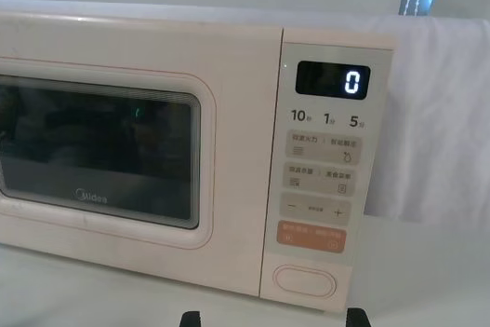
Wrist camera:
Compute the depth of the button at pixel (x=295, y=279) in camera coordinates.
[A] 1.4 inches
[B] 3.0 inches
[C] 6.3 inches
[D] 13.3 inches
D
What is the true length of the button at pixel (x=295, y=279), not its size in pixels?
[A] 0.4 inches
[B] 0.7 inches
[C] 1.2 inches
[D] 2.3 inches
D
